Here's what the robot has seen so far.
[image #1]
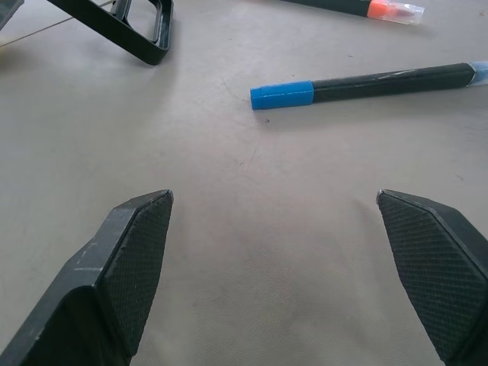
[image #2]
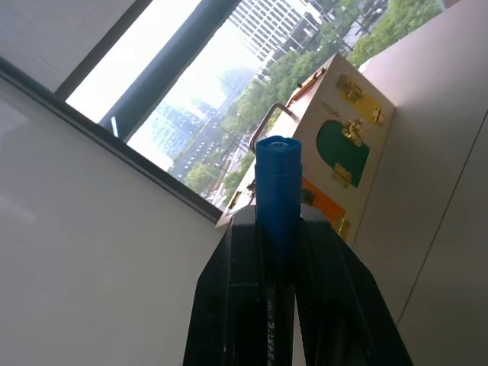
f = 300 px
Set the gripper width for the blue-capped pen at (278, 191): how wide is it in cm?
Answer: 1.1 centimeters
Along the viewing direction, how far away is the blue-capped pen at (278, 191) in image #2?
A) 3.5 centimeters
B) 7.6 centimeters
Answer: B
